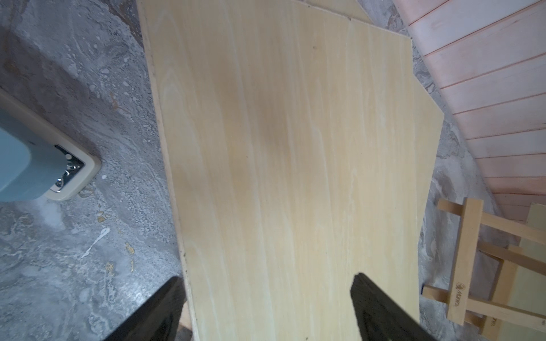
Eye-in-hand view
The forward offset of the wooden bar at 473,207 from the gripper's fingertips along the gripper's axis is 7.1 inches.
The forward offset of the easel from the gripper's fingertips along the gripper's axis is 4.2 inches.
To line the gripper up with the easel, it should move 13.4 inches to the right and 8.3 inches down.
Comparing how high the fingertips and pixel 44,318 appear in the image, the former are higher.
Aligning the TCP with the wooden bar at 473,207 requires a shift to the right.
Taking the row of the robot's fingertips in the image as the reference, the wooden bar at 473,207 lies above it.
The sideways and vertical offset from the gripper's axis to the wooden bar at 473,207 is 12.6 inches to the right and 3.5 inches down.
